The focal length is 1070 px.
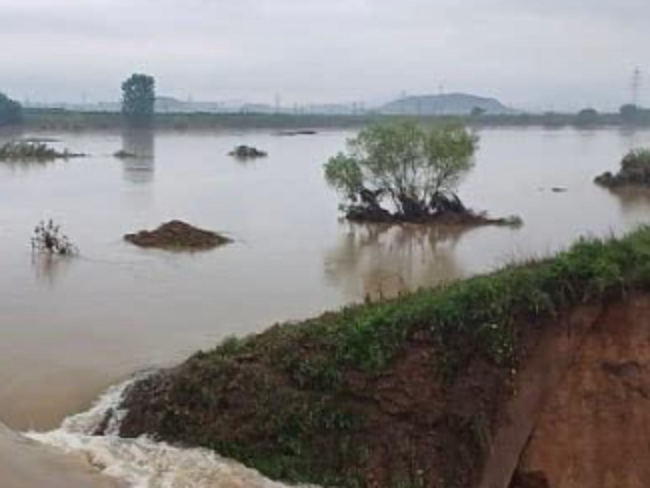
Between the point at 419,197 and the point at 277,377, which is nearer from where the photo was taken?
the point at 277,377

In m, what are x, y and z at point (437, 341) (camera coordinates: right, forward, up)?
(1.26, 12.38, -1.11)

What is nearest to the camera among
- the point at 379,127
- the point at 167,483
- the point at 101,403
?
the point at 167,483

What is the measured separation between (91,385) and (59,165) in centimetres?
5915

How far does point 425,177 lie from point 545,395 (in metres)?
28.8

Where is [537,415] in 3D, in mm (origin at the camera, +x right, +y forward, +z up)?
(2349, 12280, -1916)

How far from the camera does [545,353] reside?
1253 cm

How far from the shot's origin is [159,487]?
37.4 ft

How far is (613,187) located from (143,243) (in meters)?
31.8

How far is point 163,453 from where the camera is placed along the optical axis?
1220cm

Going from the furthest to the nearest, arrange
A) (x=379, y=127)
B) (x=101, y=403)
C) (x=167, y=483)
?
1. (x=379, y=127)
2. (x=101, y=403)
3. (x=167, y=483)

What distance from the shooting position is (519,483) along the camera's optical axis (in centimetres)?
1209

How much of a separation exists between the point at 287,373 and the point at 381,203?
2925 cm

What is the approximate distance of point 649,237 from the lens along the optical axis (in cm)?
1378

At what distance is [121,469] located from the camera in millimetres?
11979

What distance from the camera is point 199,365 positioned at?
511 inches

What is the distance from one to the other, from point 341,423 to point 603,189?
157ft

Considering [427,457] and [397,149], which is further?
[397,149]

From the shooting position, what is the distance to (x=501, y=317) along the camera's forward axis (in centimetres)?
1244

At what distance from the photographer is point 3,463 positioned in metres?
12.3

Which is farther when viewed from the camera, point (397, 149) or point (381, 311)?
point (397, 149)

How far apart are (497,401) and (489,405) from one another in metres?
0.12

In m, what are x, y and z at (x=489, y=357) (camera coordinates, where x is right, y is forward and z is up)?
(1.83, 12.32, -1.28)
